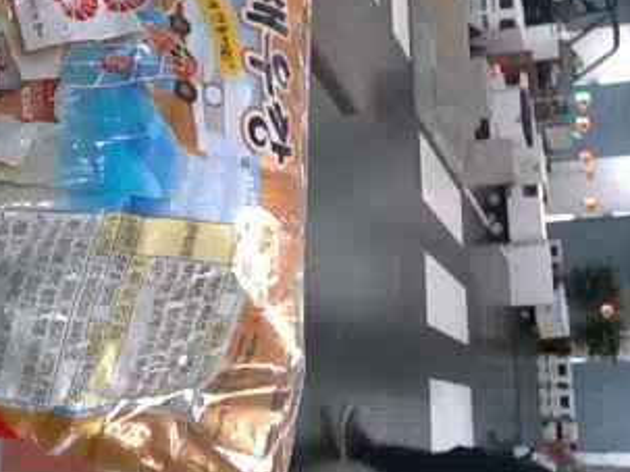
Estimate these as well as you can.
Q: distance camera the spot at [321, 25]
A: 1.379 meters
Q: Give me the range from the camera to the spot at [28, 300].
A: 0.153 meters
Q: What's the camera depth reading for the spot at [15, 59]?
A: 0.154 meters
Q: How far from the camera would you say the spot at [21, 298] is?
A: 0.154 meters
Q: What's the depth of the spot at [1, 46] in this frame?
A: 0.154 meters
